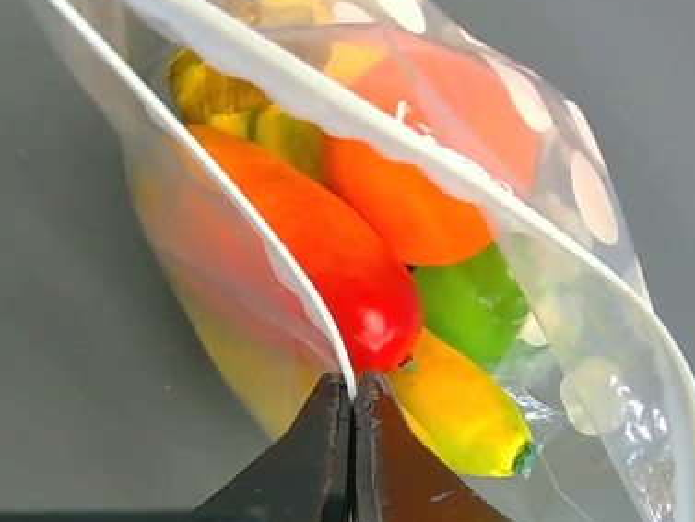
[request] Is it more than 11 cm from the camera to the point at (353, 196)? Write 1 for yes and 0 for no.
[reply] 1
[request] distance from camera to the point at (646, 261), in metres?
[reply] 0.42 m
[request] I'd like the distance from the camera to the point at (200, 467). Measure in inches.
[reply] 11 in
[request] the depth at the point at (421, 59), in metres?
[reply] 0.21 m
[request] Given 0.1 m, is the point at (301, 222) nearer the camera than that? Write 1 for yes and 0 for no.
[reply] 0
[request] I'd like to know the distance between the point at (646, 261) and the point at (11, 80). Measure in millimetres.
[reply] 344 mm
